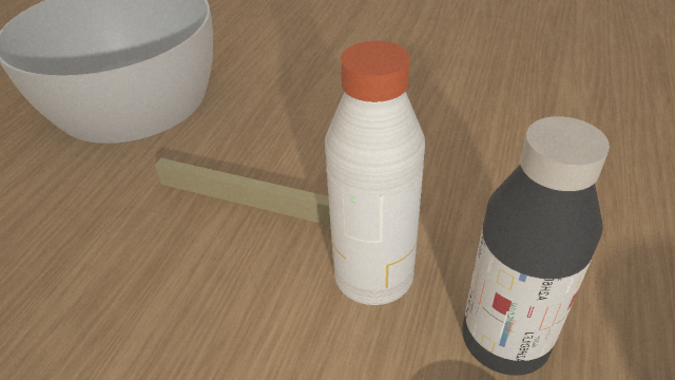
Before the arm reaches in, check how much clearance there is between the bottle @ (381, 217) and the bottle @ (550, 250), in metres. 0.036 m.
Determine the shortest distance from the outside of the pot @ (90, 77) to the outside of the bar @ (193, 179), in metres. 0.047 m.
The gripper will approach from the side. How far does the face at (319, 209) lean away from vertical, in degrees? 1°.
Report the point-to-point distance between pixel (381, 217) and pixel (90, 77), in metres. 0.244 m.
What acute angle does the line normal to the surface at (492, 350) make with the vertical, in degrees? 89°.
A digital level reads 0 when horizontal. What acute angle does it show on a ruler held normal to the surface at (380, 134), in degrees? 21°.
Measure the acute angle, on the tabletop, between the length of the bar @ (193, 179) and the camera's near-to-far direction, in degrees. 67°.
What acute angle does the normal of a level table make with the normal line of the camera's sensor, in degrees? 47°.
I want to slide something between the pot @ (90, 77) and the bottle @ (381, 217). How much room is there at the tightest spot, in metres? 0.183 m.
